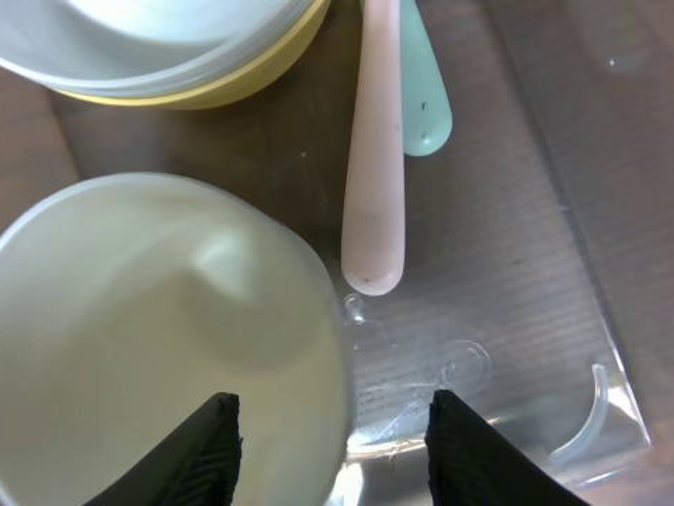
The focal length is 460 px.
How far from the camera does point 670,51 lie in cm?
15.5

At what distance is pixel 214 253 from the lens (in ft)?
0.512

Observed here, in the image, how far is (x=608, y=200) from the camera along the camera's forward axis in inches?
6.24

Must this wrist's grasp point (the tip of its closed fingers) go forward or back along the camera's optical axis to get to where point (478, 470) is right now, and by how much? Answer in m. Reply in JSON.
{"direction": "back", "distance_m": 0.032}

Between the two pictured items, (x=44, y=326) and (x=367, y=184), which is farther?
(x=367, y=184)

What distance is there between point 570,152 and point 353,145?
0.075 m

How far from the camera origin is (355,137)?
0.523 ft

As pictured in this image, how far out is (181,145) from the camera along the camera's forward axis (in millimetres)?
168

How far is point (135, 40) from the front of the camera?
162 mm

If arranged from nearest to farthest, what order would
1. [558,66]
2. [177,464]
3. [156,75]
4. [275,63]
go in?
[177,464] → [156,75] → [275,63] → [558,66]

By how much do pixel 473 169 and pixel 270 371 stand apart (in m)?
0.101

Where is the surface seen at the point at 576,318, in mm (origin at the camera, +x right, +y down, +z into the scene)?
(83, 23, 161)

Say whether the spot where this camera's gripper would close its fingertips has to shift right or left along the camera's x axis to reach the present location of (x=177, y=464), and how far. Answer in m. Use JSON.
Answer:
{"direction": "left", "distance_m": 0.019}

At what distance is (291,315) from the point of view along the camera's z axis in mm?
159

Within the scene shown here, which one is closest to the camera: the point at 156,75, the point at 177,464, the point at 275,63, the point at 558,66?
the point at 177,464

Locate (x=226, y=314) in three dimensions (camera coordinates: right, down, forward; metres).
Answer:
(-0.039, 0.022, 0.161)

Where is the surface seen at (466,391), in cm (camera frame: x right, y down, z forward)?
(4.6, 5.0, 16.4)

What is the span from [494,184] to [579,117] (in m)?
0.036

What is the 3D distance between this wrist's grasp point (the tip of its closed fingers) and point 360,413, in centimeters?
7.7

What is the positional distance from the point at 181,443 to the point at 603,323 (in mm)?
147

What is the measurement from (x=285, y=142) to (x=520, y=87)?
0.084 metres

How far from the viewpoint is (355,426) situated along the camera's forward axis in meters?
0.167

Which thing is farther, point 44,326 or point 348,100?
point 348,100

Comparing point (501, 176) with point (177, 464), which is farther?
point (501, 176)

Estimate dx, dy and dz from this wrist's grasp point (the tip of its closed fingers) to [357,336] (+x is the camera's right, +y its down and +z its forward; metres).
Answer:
(0.011, -0.004, 0.071)

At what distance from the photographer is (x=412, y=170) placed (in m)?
0.163

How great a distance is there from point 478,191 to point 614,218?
4.7cm
